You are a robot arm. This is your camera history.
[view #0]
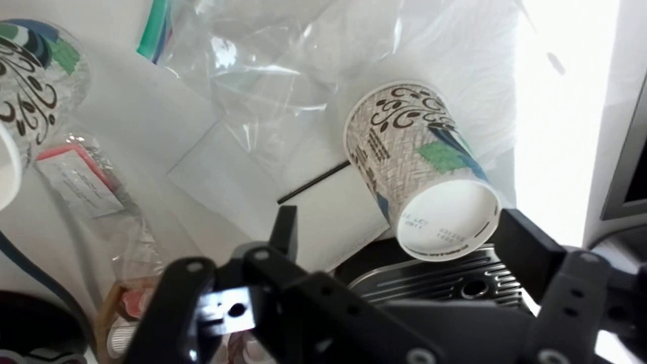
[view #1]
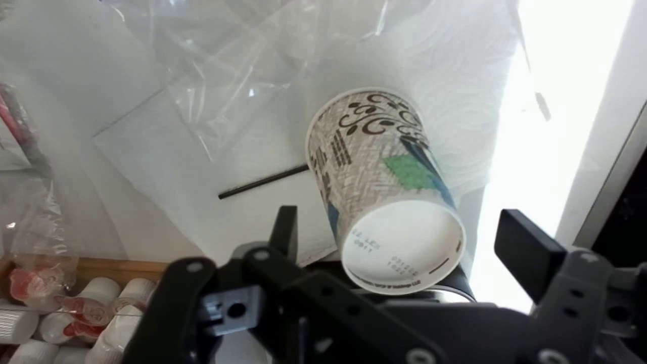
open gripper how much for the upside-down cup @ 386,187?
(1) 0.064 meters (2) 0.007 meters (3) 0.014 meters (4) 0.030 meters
(1)

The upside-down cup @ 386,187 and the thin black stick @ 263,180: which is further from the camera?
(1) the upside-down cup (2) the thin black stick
(2)

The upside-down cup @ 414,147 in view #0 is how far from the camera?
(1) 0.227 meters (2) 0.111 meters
(1)

